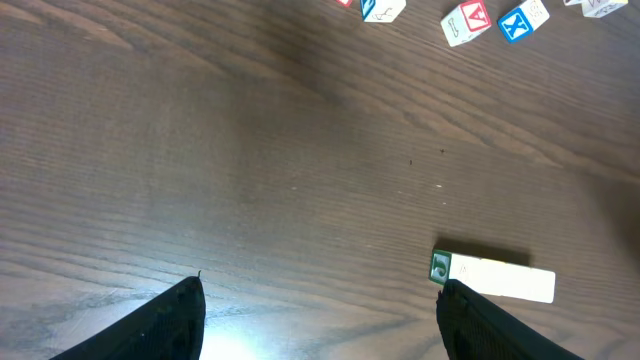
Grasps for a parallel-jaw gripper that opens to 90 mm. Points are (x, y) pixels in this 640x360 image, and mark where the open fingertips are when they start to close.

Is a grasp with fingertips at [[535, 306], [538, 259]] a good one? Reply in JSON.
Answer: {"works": false, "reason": "off_balance"}

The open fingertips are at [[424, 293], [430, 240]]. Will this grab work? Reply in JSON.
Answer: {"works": false, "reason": "off_balance"}

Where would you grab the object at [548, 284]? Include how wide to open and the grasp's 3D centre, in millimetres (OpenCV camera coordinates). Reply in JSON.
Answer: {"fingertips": [[483, 301], [489, 248]], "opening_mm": 51, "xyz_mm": [162, 92, 317]}

